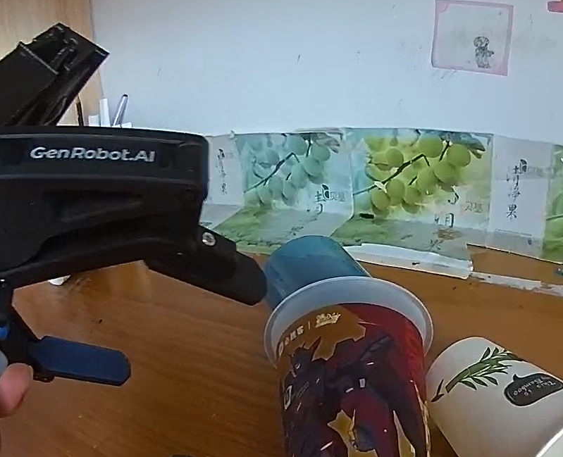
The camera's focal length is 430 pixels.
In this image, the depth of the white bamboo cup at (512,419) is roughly 140 millimetres.
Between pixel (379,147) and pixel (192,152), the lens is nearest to pixel (192,152).
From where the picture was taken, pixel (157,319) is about 370 millimetres away.
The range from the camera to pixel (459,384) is 177 millimetres.
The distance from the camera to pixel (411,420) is 156 millimetres.
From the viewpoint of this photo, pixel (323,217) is 498 millimetres away.
